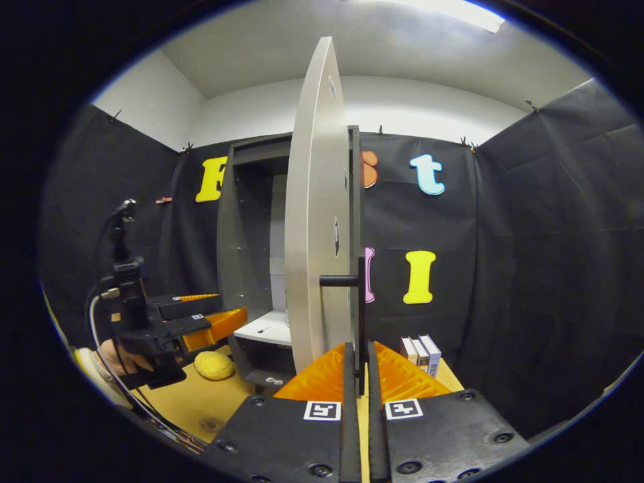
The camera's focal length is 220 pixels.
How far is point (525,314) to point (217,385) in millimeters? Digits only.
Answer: 1347
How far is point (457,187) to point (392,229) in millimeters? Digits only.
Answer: 482
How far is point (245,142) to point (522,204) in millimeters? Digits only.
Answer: 1152
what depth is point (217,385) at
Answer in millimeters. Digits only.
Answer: 609
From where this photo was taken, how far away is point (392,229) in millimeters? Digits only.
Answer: 987
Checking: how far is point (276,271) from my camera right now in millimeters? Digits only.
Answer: 797
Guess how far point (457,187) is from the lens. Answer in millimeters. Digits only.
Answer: 970
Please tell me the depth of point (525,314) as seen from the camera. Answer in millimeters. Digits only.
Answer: 560
